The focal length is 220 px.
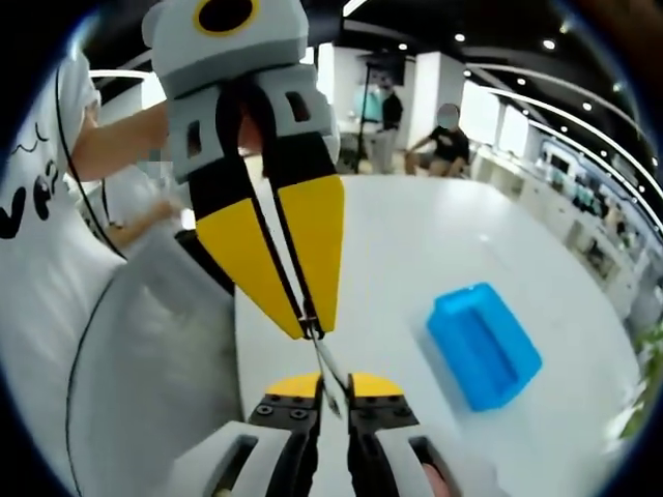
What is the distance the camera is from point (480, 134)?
3.526 m

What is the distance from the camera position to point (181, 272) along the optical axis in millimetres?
244

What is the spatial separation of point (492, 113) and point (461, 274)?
5649mm

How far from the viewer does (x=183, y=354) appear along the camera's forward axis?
0.203m

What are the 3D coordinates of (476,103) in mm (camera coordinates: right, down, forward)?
(3068, -3494, 3010)

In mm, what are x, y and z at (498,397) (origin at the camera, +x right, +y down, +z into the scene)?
(184, 148, 159)

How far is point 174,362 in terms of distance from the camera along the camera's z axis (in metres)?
0.184

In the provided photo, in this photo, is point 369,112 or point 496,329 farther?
point 369,112

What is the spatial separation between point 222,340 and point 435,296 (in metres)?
0.337

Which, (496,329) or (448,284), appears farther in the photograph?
(448,284)

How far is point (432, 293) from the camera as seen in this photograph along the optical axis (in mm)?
344

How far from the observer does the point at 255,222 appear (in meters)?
0.074

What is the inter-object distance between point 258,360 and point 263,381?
29mm

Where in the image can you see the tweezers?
(324,357)

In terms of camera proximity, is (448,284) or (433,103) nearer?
(448,284)

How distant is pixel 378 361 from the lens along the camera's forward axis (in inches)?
10.00

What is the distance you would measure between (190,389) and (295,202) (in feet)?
0.801

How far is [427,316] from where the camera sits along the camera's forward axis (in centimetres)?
30.8
